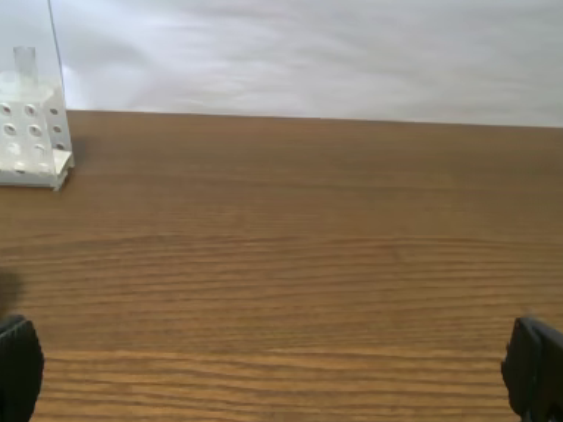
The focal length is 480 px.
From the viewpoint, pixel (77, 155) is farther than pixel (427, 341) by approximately 181 mm.
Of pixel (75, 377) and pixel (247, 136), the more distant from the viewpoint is pixel (247, 136).
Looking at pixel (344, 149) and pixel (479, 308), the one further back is pixel (344, 149).
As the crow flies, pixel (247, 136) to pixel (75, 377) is 361 mm.
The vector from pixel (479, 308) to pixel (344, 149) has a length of 264 mm.
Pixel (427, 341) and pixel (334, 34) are 394 mm apart.
